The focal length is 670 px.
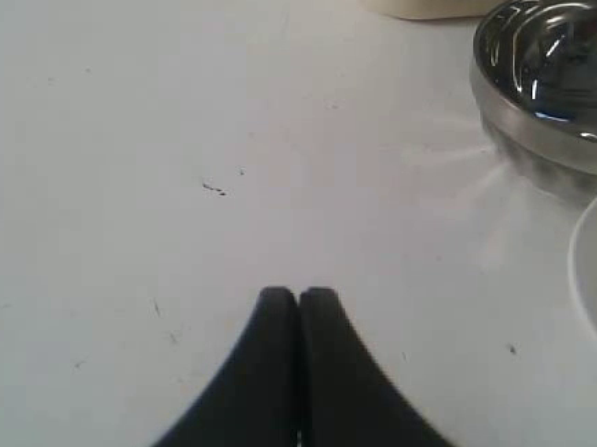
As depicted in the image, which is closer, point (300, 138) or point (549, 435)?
point (549, 435)

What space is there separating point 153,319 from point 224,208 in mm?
61

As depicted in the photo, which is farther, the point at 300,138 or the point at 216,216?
the point at 300,138

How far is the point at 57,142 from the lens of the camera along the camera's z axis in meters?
0.322

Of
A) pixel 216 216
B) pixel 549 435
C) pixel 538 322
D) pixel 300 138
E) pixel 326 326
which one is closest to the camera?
pixel 326 326

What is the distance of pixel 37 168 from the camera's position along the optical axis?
1.014 ft

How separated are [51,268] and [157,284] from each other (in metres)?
0.043

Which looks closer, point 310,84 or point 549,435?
point 549,435

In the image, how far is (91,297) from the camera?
25.9 cm

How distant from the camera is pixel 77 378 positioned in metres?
0.237

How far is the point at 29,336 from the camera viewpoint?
0.248m

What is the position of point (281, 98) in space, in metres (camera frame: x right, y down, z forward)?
(-0.009, -0.065, 0.346)

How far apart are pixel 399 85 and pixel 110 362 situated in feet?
0.663

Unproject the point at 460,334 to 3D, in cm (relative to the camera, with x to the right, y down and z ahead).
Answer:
(5.8, 3.9, 24.9)

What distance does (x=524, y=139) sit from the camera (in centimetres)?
27.1

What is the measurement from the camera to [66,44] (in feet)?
1.256

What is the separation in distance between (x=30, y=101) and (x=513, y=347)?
25.8 centimetres

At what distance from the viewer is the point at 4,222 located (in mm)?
286

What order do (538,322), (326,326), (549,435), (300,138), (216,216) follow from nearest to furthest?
(326,326)
(549,435)
(538,322)
(216,216)
(300,138)

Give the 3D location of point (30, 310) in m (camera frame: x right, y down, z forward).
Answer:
(-0.099, 0.032, 0.256)

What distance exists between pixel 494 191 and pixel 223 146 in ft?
0.412

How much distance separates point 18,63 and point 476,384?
0.289 metres

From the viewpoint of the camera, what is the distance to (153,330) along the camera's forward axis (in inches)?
9.84
